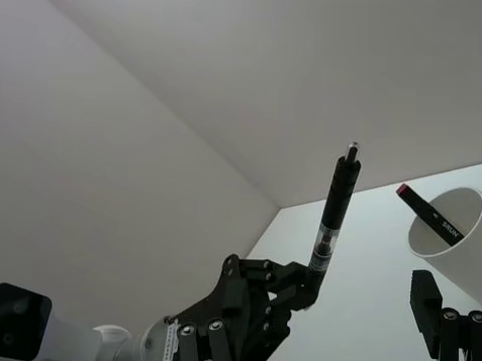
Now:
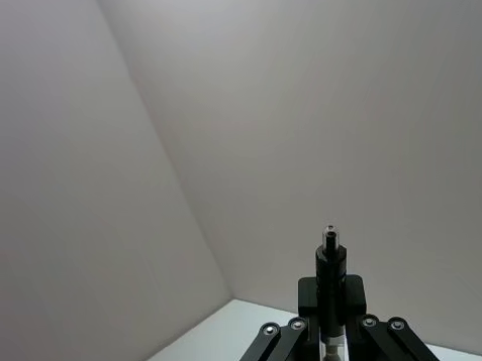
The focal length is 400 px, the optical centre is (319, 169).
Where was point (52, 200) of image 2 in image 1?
[88, 182]
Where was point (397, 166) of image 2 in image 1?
[367, 19]
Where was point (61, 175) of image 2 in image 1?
[85, 159]
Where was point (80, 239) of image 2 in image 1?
[128, 206]
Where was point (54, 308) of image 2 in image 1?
[135, 266]
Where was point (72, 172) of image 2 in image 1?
[92, 153]
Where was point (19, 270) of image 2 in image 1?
[93, 247]
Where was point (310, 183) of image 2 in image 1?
[299, 72]
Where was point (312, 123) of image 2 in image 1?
[277, 13]
